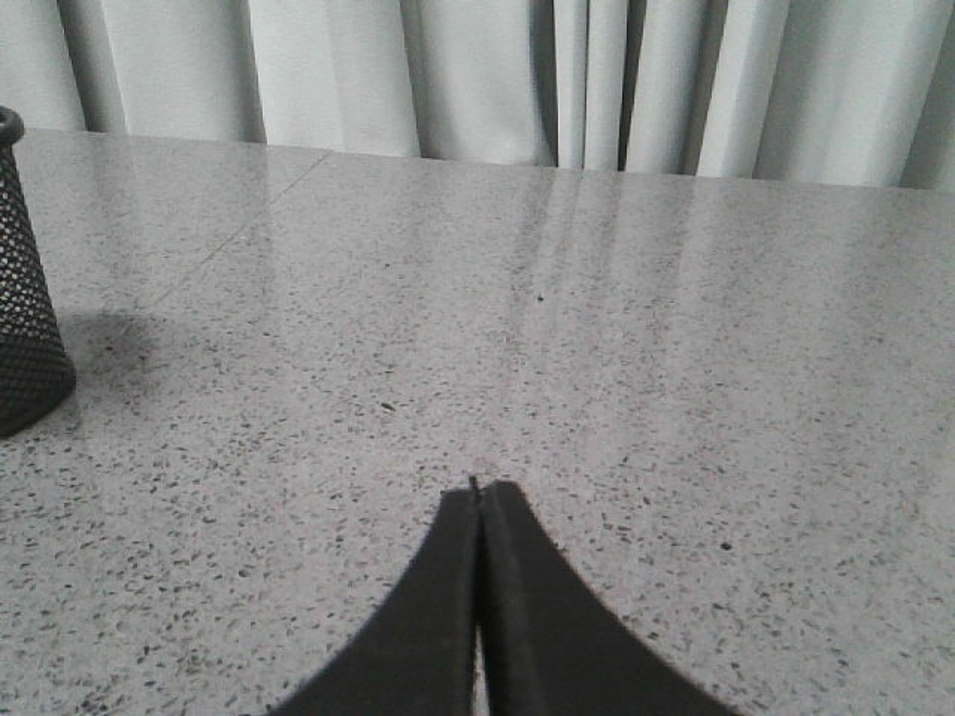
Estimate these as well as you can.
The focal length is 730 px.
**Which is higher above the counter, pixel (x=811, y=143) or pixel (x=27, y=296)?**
It's pixel (x=27, y=296).

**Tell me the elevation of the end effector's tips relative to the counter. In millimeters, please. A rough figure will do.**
The tips are 72 millimetres up.

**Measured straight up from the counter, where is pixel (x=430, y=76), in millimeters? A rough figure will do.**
Its height is 55 millimetres.

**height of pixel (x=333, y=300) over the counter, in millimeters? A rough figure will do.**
Its height is 0 millimetres.

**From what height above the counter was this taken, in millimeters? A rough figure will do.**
It's 156 millimetres up.

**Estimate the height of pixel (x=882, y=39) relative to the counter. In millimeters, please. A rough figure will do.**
It's 102 millimetres up.

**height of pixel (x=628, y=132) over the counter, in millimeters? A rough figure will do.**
Its height is 19 millimetres.

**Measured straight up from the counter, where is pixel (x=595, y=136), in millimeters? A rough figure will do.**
It's 20 millimetres up.

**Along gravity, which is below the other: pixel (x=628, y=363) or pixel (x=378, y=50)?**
It's pixel (x=628, y=363).

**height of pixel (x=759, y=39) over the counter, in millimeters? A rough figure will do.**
Its height is 97 millimetres.

